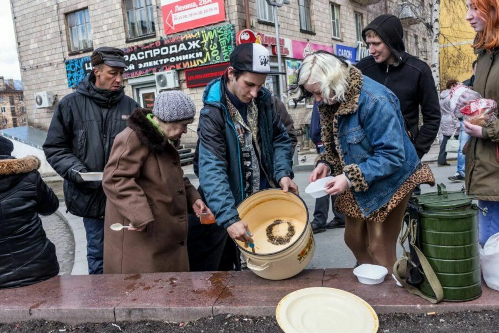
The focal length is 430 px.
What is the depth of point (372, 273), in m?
2.457
